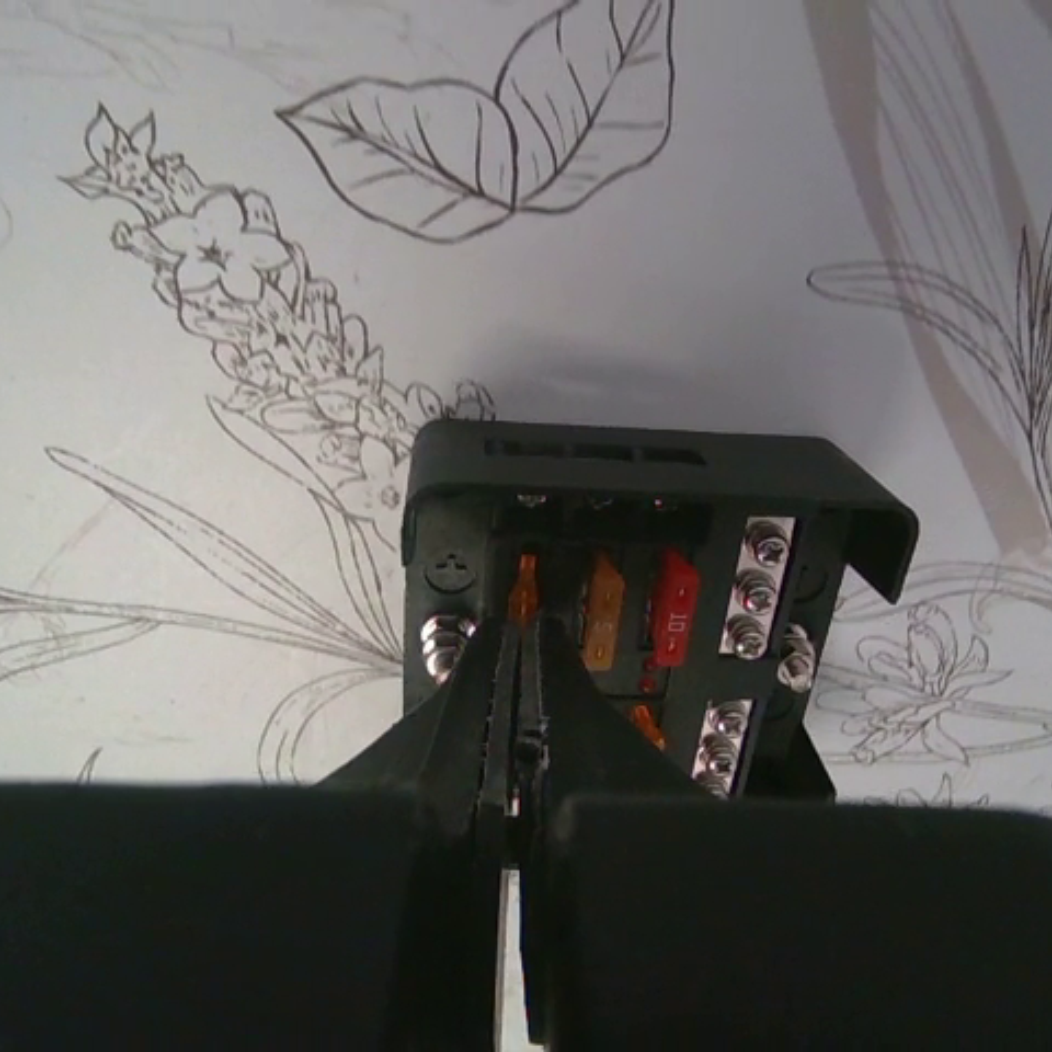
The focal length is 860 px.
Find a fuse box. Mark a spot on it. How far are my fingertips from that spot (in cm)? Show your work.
Where the fingertips would meet: at (495, 635), depth ≈ 14.9 cm
Fuse box: at (689, 553), depth ≈ 15.0 cm
Forward = object depth - fingertip depth = 15.0 - 14.9 = 0.1 cm
Right of the fingertips ≈ 3.4 cm
Down from the fingertips ≈ -1.4 cm
Total distance = √(forward² + right² + down²) = √(0.1² + 3.4² + (-1.4)²) = 3.7 cm
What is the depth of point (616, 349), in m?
0.162
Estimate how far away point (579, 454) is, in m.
0.154
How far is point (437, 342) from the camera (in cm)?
15.9
